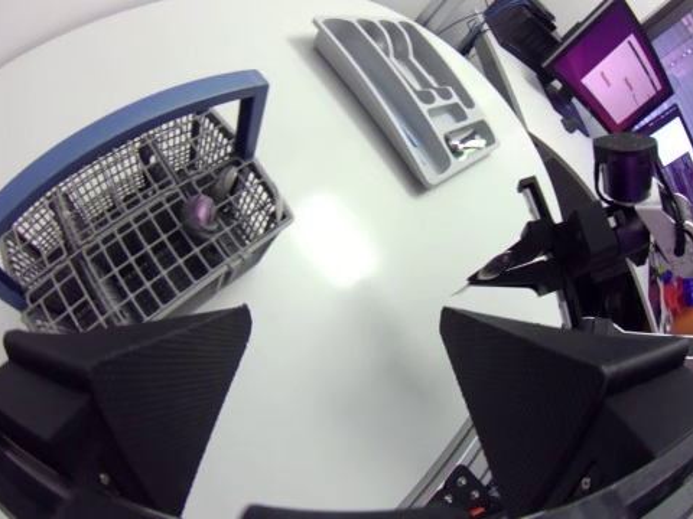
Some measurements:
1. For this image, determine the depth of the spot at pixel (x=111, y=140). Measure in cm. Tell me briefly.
Estimated at 11.4 cm.
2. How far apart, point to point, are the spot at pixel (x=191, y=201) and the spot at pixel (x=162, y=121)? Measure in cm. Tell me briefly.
My estimate is 7.8 cm.
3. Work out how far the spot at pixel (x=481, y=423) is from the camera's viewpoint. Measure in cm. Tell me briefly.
8.4 cm.
